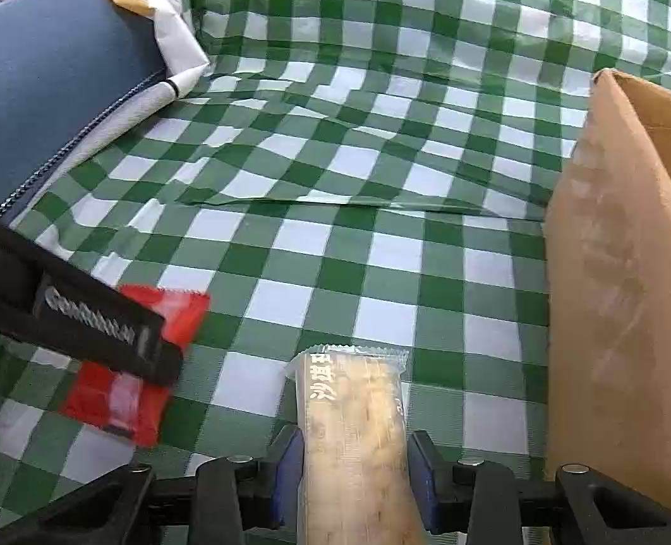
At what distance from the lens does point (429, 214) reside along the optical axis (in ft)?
1.087

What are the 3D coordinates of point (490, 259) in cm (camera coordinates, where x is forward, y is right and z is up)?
(30.0, 10.2, 1.0)

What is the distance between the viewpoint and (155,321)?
0.161m

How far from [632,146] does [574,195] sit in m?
0.090

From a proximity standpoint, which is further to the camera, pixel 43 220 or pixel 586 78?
pixel 586 78

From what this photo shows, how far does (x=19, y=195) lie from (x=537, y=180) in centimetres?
41.2

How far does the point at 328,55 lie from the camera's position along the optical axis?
1.631 feet

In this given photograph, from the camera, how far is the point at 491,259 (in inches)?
11.82

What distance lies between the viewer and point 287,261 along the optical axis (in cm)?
29.1

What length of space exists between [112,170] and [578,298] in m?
0.356

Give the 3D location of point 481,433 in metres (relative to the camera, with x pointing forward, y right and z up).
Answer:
(0.208, 0.069, -0.076)

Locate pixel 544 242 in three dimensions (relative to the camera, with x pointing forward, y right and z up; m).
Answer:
(0.315, 0.148, 0.024)

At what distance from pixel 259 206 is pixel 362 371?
0.650 feet

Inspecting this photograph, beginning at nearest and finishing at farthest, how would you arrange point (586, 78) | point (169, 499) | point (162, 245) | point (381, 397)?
point (169, 499) → point (381, 397) → point (162, 245) → point (586, 78)

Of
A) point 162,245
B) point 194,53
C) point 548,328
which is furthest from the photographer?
point 194,53

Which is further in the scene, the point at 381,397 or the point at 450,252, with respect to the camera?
the point at 450,252

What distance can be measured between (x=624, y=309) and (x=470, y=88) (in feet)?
1.247

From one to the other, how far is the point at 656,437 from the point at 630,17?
49.8cm

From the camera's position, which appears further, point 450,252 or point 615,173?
point 450,252

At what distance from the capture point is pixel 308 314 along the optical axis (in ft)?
0.856

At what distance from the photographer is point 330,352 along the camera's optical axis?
0.549 ft

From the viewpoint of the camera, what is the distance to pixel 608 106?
0.216 m

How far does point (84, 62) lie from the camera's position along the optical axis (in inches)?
13.37
